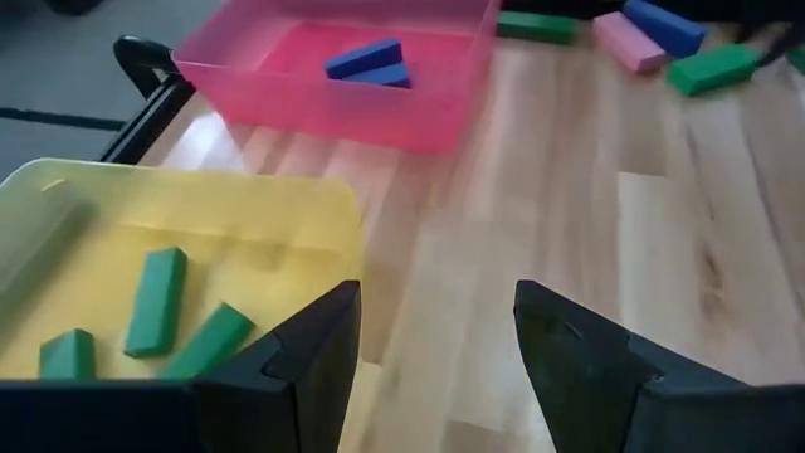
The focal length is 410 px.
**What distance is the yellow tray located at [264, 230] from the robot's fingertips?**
It measures 22.1cm.

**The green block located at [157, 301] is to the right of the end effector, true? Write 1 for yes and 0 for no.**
0

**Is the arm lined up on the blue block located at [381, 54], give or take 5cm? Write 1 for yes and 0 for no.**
0

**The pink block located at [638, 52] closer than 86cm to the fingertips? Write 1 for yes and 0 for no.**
1

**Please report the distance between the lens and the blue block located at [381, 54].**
Looks like 38.0cm.

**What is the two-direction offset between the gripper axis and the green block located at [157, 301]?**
It's 17.2cm to the left and 7.8cm down.

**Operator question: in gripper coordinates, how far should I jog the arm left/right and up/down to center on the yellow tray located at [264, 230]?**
The gripper should go 11.4cm to the left and 4.7cm down.

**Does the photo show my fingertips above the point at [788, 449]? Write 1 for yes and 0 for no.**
1.

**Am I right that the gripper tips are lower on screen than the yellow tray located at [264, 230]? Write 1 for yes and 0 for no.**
1.

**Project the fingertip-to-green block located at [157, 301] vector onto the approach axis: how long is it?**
Roughly 13.5cm.

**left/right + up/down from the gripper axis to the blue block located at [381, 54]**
Aligning the claw with the blue block located at [381, 54] in the end effector's frame takes 3.3cm to the left and 8.0cm up.

